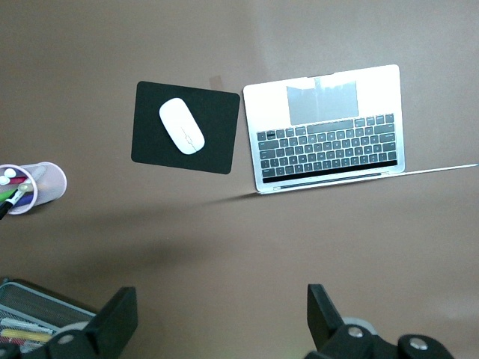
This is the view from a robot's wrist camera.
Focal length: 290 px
More than 0.092 metres wide: is that true of the laptop at (326, 130)? Write 1 for yes and 0 for no.
1
Say the depth of the laptop at (326, 130). In metres, please. Round it. Just the number.
0.57
The laptop at (326, 130) length in metres? Round it. Just the number.
0.30
